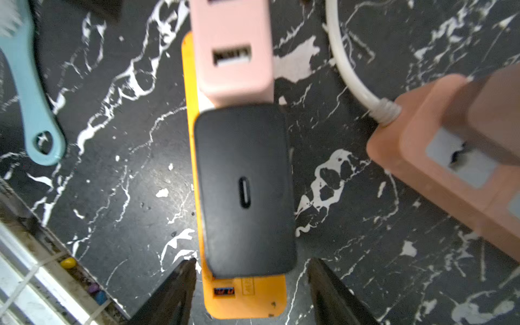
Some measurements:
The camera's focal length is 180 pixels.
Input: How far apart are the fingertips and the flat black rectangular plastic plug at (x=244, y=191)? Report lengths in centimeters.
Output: approx. 6 centimeters
